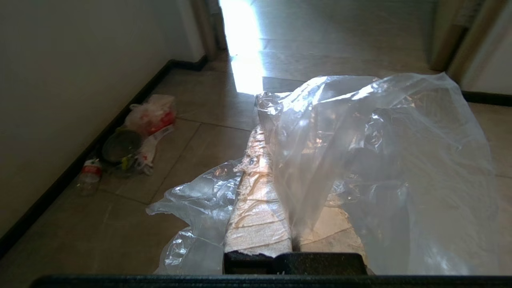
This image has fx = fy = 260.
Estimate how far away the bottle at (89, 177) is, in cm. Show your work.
True size ≈ 14.7 cm
Edges: (85, 195), (95, 156)
Apparent size = √((95 − 85)² + (195 − 156)²) = 40 px
Distance from the camera = focal length × true size / apparent size = 260 × 14.7 / 40 = 95.5 cm
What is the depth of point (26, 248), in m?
0.828
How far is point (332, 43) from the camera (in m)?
1.460
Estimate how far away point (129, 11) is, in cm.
110.9
